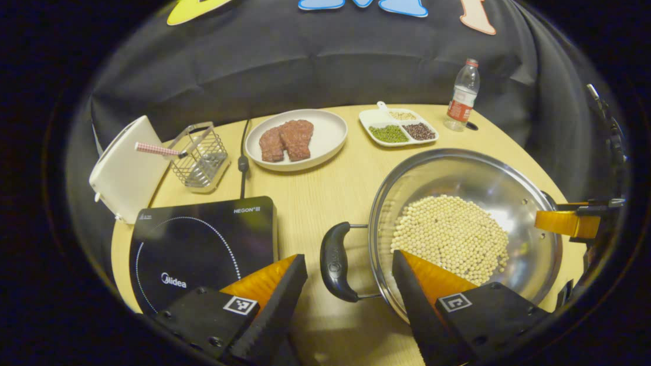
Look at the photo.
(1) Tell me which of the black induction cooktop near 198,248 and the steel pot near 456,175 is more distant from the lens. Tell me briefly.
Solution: The steel pot, I'd say.
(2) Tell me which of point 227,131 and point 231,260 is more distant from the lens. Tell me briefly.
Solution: Point 227,131, I'd say.
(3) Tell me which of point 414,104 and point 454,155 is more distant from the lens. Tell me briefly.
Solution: Point 414,104, I'd say.
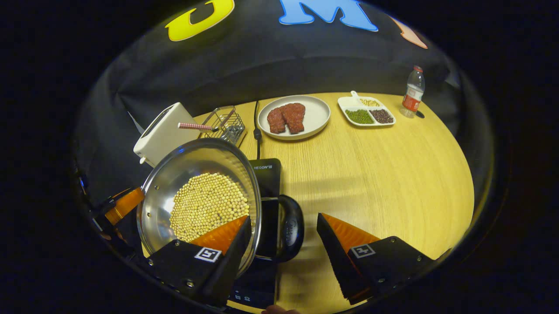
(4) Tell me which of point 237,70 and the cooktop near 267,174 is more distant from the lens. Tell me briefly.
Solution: Point 237,70, I'd say.
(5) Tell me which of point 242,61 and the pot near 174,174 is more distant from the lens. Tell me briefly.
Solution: Point 242,61, I'd say.
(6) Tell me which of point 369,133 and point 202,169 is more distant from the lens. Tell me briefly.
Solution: Point 369,133, I'd say.
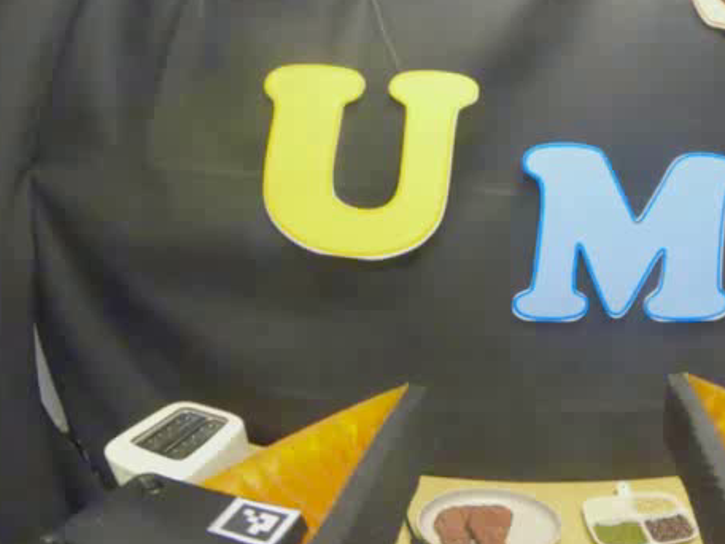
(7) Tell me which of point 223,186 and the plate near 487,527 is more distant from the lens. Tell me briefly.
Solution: Point 223,186, I'd say.
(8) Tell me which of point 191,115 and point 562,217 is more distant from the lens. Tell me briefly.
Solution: Point 191,115, I'd say.
